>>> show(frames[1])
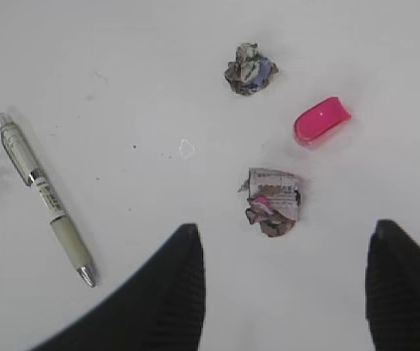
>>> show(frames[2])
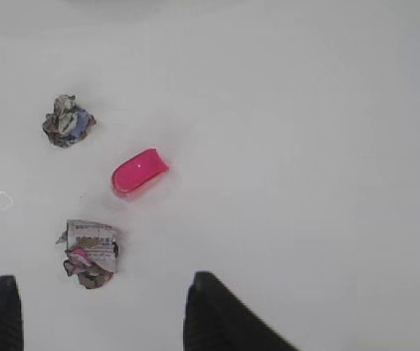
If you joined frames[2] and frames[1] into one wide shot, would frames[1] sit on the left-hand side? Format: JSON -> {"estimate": "yes"}
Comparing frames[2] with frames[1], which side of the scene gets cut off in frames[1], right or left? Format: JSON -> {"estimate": "right"}
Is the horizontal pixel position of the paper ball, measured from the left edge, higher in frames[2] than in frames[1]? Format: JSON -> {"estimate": "no"}
